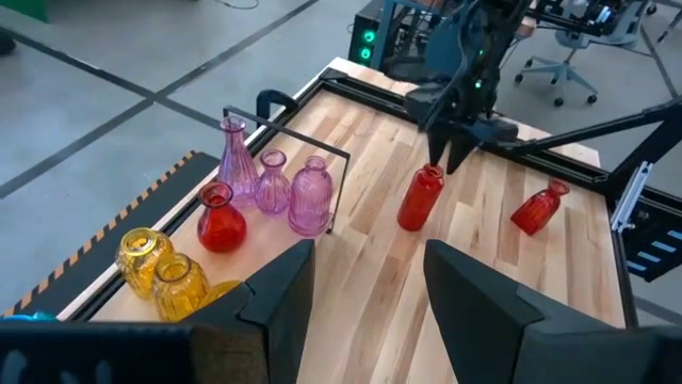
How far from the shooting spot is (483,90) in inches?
18.34

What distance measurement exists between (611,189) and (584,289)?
0.30m

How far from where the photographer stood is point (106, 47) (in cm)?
239.2

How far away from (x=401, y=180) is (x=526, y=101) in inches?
103.82

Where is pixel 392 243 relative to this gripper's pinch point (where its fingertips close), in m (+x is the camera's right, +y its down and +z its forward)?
(0.077, 0.067, 0.500)

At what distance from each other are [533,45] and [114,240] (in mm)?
3948

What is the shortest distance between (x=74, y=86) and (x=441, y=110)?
7.985ft

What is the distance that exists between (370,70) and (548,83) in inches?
112.45

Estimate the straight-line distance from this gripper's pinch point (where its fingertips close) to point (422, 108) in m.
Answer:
0.38

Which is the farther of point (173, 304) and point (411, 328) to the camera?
point (411, 328)

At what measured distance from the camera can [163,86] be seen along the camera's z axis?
2.20m

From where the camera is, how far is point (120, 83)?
2151mm

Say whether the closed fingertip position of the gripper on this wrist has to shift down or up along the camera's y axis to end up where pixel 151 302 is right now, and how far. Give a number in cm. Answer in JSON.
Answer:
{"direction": "down", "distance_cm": 11.7}

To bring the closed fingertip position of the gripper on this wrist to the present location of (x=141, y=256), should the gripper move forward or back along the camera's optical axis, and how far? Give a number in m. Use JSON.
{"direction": "forward", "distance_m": 0.268}

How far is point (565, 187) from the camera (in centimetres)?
61.7

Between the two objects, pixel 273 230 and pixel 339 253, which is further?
pixel 339 253

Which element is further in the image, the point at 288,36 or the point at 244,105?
the point at 288,36

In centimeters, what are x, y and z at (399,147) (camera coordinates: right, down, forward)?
(12.8, -10.7, 79.1)

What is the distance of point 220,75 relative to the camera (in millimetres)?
2380

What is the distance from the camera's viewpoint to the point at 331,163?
721 millimetres

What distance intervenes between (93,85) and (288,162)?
2.08m

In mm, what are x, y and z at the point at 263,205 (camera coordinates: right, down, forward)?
(-120, 16, 523)

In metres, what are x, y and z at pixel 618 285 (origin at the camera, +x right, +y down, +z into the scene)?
(0.503, 0.165, 0.623)

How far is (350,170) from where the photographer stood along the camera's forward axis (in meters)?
0.72

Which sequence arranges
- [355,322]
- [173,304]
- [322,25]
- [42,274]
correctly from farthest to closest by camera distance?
[322,25]
[42,274]
[355,322]
[173,304]

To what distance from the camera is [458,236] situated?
25.33 inches

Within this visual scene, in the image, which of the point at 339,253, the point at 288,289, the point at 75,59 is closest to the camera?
the point at 288,289
